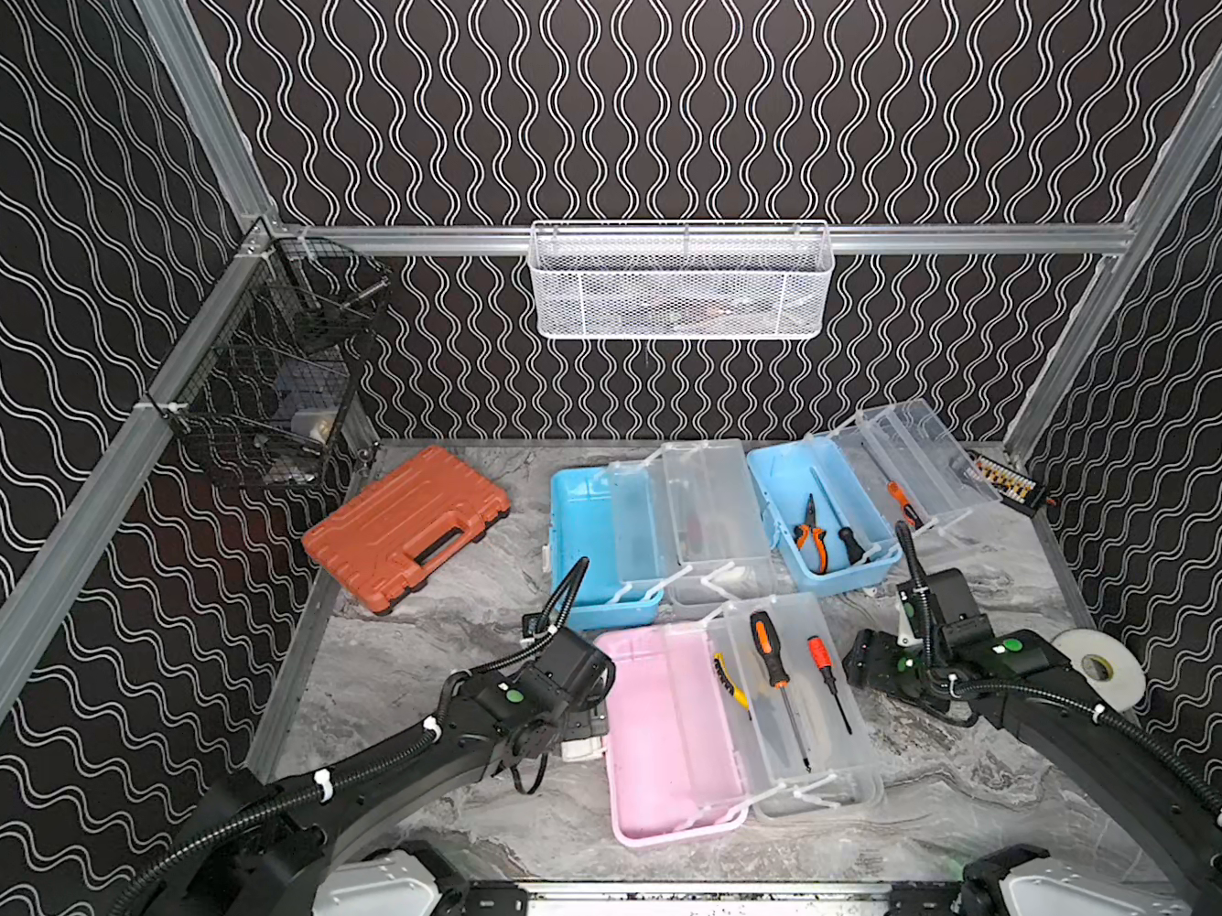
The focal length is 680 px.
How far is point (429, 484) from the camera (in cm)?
110.6
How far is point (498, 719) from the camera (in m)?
0.59
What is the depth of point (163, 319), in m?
0.76
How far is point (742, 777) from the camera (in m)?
0.80
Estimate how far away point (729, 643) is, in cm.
83.6
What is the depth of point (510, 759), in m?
0.60
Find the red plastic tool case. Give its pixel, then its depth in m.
(384, 543), 1.028 m
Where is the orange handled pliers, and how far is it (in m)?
(812, 527), 1.095 m
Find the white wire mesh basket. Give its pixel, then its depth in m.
(583, 278), 0.869 m
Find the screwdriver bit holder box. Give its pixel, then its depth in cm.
(1017, 488), 113.7 cm
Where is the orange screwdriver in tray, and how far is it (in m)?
(897, 492), 1.035 m
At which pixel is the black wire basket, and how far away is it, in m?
(275, 381), 0.919 m
